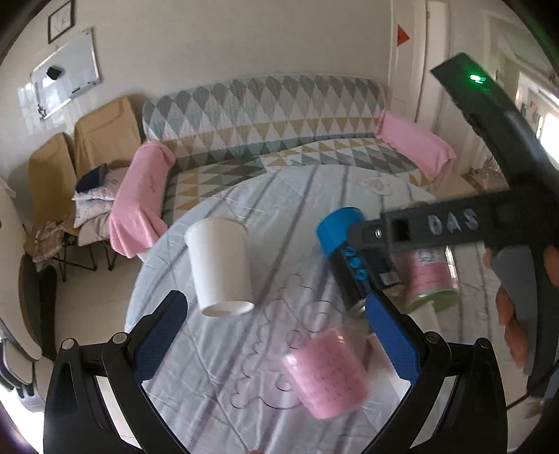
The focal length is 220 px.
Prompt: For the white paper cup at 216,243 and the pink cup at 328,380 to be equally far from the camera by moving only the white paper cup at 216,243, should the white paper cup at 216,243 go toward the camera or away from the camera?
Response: Toward the camera.

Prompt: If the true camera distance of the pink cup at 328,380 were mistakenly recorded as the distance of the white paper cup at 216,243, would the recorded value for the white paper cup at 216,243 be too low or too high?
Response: Too low.

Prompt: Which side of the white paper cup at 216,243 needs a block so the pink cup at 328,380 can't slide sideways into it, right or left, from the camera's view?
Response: Right.

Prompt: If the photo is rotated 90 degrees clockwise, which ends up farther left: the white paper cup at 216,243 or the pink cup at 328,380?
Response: The pink cup.

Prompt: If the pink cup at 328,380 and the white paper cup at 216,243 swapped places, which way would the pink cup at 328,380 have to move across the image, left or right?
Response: Left.

